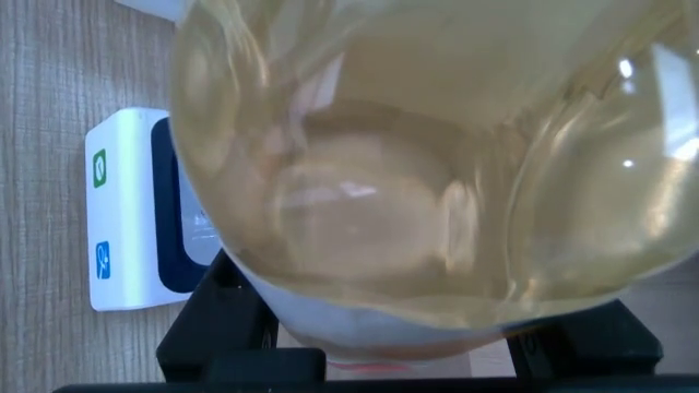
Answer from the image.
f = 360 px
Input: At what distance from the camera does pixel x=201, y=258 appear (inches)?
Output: 8.3
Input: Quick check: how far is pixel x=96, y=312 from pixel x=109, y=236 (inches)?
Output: 1.7
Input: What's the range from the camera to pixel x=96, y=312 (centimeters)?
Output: 18.9
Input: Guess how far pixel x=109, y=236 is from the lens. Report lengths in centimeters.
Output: 18.5
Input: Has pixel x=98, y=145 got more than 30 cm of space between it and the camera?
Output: No
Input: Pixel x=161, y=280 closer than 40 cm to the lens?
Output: Yes
